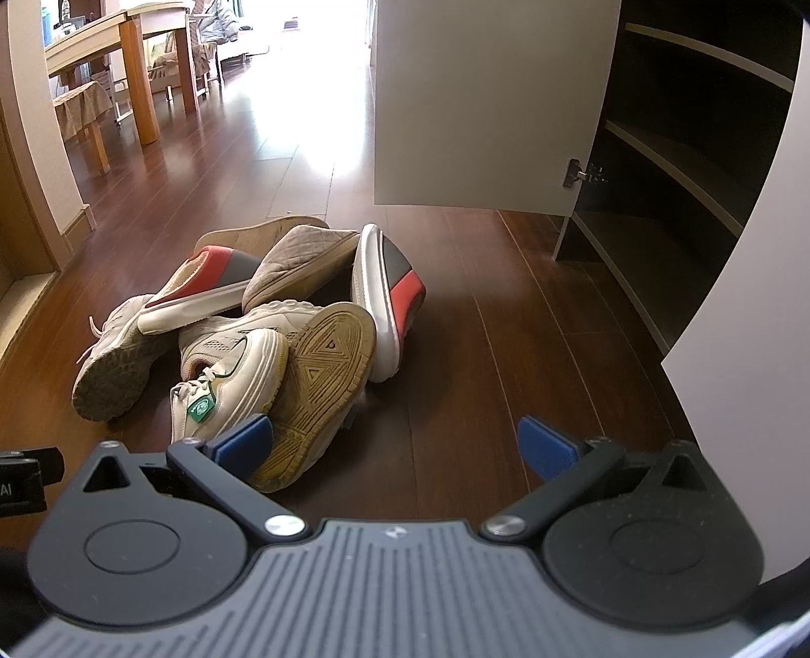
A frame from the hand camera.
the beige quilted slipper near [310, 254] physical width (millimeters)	99
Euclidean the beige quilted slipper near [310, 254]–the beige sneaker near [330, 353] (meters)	0.204
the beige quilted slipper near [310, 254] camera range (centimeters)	56.3
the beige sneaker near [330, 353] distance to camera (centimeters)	42.7
